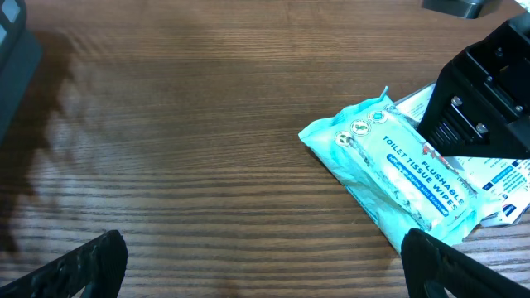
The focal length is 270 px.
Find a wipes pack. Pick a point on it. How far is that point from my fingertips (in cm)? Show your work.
Where the fingertips would meet: pixel (263, 244), depth ≈ 9.5 cm
Wipes pack: pixel (412, 194), depth ≈ 17.2 cm
Ahead = object depth - fingertip depth = 17.2 - 9.5 = 7.7 cm
Right of the fingertips ≈ 9.5 cm
Down from the fingertips ≈ -0.5 cm
Straight-line distance = sqrt(ahead^2 + right^2 + down^2) = sqrt(7.7^2 + 9.5^2 + (-0.5)^2) = 12.2 cm
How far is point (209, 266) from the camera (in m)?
0.178
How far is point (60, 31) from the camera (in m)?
0.277
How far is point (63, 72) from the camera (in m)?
0.251
